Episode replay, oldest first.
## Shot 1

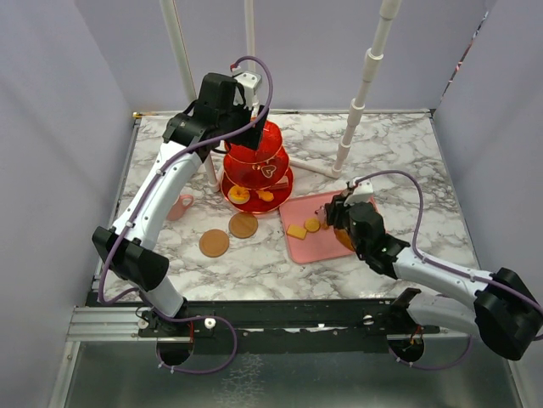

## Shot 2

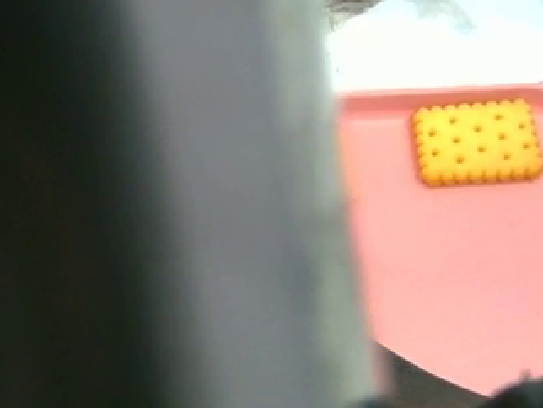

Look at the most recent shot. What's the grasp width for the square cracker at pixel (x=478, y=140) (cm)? 4.8 cm
